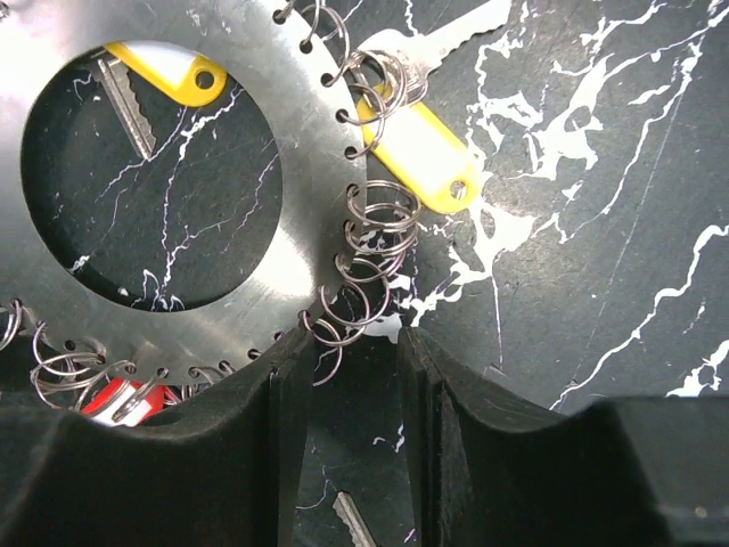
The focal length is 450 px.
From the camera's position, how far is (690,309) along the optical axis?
0.151m

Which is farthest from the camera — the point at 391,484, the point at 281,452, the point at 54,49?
the point at 391,484

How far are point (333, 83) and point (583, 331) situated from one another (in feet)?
0.382

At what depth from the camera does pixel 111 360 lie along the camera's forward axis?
15.6 centimetres

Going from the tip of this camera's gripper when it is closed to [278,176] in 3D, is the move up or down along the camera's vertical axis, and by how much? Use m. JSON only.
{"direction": "up", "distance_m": 0.051}

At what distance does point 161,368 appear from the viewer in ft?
0.516

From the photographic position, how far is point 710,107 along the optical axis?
0.139 meters

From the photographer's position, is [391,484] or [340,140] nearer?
[340,140]

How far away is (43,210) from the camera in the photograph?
155 mm

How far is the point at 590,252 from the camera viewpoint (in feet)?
0.489

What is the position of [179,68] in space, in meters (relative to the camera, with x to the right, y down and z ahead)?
(-0.059, -0.066, 0.141)

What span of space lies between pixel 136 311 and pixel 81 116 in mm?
68

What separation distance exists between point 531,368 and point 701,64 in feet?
0.360

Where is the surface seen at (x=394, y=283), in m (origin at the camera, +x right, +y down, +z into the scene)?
(0.010, 0.002, 0.154)

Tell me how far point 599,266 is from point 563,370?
0.126 feet

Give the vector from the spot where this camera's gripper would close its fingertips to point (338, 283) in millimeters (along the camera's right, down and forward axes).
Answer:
(-1, -15, -1)

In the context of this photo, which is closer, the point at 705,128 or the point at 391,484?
the point at 705,128

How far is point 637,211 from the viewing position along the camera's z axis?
146 millimetres

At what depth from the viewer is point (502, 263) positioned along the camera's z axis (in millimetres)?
151

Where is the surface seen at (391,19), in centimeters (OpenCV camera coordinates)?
(0.8, -8.1, 13.9)

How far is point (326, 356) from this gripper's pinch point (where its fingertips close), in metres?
0.017

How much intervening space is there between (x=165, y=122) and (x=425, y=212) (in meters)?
0.092

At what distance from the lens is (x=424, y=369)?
10.4 centimetres

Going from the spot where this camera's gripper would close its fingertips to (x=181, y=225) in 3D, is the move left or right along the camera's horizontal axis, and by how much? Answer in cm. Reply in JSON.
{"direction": "left", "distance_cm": 5.5}

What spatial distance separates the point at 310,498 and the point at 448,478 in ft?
0.357

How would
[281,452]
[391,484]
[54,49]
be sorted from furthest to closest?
[391,484] → [54,49] → [281,452]

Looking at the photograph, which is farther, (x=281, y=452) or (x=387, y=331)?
(x=387, y=331)
